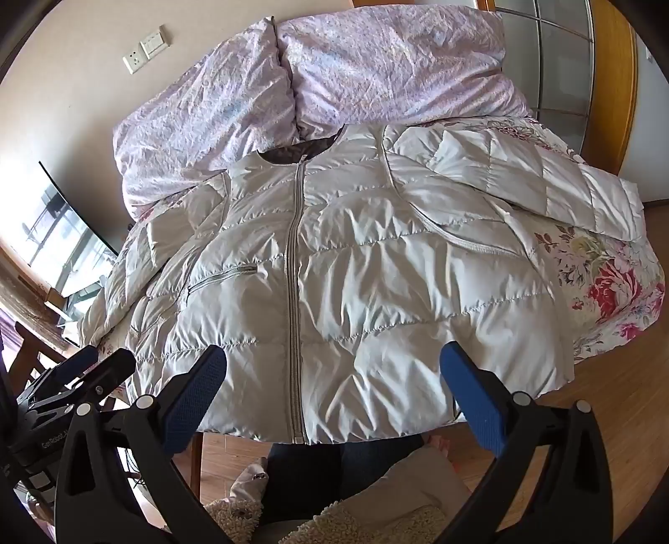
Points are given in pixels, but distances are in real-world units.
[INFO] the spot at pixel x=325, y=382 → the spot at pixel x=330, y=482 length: 0.30 metres.
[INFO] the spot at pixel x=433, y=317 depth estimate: 0.22 metres.
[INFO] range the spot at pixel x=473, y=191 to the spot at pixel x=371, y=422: 0.28 metres.
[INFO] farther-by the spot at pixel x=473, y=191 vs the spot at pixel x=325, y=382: 0.07 metres.
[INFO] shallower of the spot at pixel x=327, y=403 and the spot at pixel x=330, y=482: The spot at pixel x=327, y=403.
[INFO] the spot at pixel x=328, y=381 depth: 0.22 metres.
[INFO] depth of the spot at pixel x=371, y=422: 0.18 metres.
